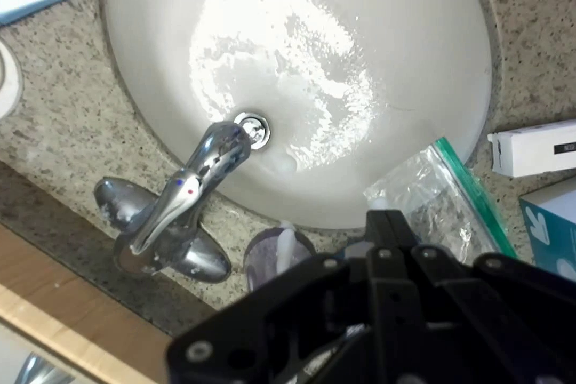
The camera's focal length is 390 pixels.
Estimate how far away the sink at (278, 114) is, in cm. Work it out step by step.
Actual size ≈ 35.8 cm
Edge pixels: (141, 114), (486, 114)
Size in the image = 486 - 141 = 345 px
Depth = focal length * actual size / size in the image = 390 * 35.8 / 345 = 40.5 cm
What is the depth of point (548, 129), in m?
0.37
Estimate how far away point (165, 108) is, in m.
0.40
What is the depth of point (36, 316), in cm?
27.7
